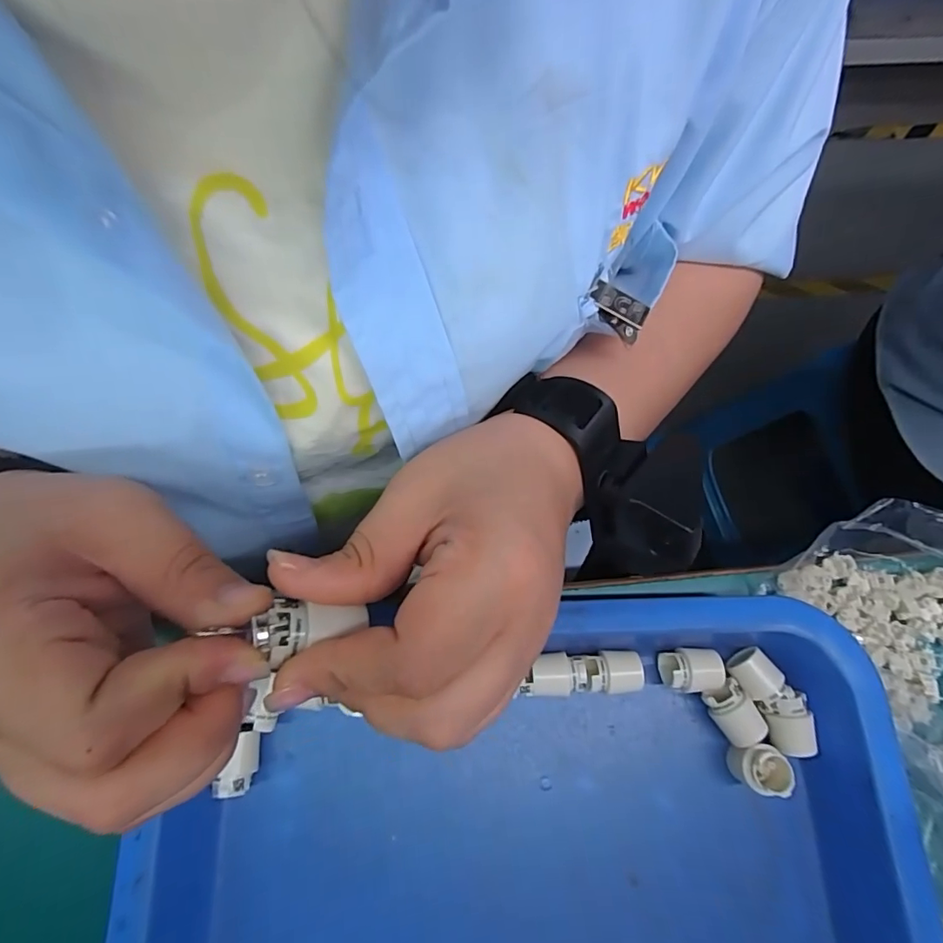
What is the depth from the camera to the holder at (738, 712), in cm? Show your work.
Edges: (717, 689), (756, 745)
Physical size parallel to the image plane ≈ 3.4 cm
Size in pixels = √((756 − 717)² + (745 − 689)²) = 68 px
Focal length ≈ 510 px
Distance from the camera = focal length × physical size / size in pixels = 510 × 3.4 / 68 = 25.5 cm
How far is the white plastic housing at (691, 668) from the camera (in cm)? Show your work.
Edges: (657, 669), (726, 672)
Physical size parallel to the image plane ≈ 3.5 cm
Size in pixels = √((726 − 657)² + (672 − 669)²) = 69 px
Distance from the camera = focal length × physical size / size in pixels = 510 × 3.5 / 69 = 25.9 cm
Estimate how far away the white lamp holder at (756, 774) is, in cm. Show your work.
Edges: (729, 747), (794, 790)
Physical size parallel to the image plane ≈ 3.8 cm
Size in pixels = √((794 − 729)² + (790 − 747)²) = 78 px
Distance from the camera = focal length × physical size / size in pixels = 510 × 3.8 / 78 = 24.8 cm
